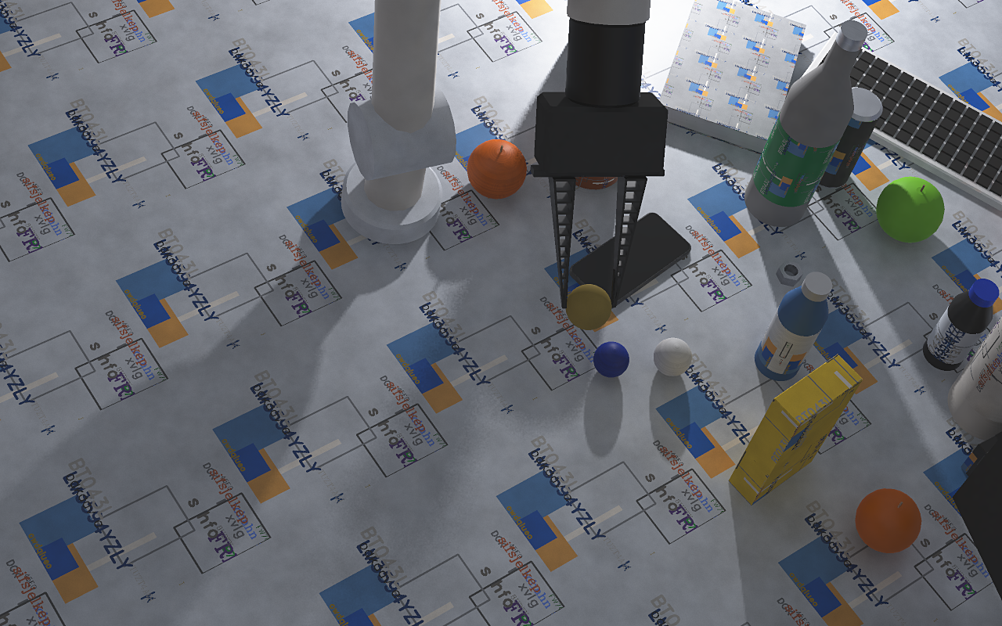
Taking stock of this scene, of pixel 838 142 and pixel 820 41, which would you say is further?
pixel 820 41

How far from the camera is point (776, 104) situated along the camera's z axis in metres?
2.064

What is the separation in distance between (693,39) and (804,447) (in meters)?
0.625

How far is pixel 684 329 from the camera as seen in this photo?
188.5 cm

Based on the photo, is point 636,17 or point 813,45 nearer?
point 636,17

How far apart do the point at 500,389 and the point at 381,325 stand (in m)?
0.151

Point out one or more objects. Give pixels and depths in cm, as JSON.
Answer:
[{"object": "phone", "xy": [643, 259], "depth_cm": 192.2}, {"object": "nut", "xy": [791, 268], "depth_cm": 194.9}]

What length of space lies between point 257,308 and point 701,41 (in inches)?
27.19

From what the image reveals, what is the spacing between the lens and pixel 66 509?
5.407 feet

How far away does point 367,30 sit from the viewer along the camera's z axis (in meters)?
2.070

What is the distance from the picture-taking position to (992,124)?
212.1 cm

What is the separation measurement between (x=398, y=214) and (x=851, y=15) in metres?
0.738

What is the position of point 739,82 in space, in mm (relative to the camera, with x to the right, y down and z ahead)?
(300, -290, 2076)

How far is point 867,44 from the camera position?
2189mm

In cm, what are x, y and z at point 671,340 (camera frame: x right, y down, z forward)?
(18.8, 3.1, 182.3)

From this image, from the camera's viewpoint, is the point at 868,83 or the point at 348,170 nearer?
the point at 348,170

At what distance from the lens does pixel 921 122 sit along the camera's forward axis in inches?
82.82

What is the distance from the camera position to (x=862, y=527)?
5.679ft
